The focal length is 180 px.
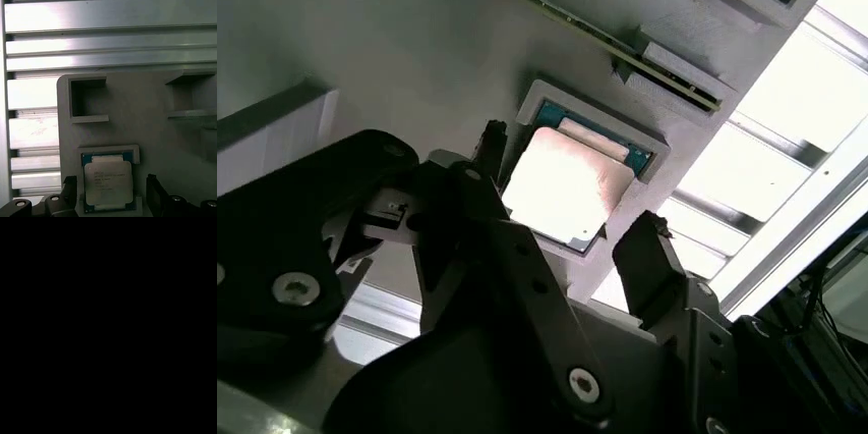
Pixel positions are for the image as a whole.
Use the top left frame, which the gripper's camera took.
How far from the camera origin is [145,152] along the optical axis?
181mm

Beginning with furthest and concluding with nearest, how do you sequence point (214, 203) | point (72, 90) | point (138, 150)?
point (138, 150) → point (72, 90) → point (214, 203)

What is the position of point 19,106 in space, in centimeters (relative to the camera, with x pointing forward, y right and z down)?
(18.1, -9.1, -0.2)

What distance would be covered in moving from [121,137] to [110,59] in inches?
3.17

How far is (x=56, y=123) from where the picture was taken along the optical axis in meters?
0.18

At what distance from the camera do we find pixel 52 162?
0.18 m

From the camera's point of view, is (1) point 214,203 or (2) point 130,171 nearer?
(1) point 214,203

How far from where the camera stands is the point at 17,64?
18.3 cm

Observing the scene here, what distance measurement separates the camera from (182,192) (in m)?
0.18

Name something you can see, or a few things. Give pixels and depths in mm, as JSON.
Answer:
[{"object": "grey fixture block", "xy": [146, 118], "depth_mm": 182}, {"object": "cpu", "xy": [108, 187], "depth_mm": 160}]

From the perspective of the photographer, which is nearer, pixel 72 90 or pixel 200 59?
pixel 72 90

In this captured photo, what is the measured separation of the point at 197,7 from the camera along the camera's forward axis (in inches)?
7.81

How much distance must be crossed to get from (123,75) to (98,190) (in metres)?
0.11

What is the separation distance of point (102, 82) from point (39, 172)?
0.11 metres

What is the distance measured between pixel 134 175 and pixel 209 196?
78 mm

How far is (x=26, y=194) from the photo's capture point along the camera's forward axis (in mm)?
179

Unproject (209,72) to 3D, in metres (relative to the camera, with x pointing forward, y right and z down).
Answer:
(0.149, 0.082, -0.029)

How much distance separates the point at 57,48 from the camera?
0.614 ft
